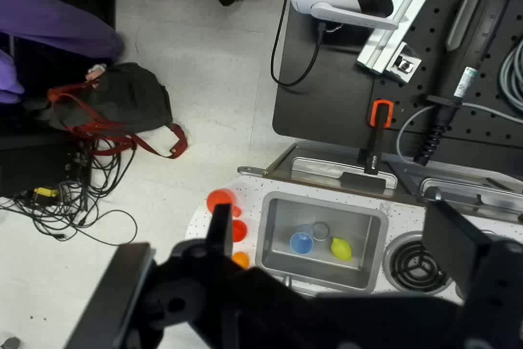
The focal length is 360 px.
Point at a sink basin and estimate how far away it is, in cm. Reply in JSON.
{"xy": [357, 223], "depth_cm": 77.5}
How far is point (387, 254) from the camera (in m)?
0.723
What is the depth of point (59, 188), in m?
1.492
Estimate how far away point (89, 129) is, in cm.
110.0
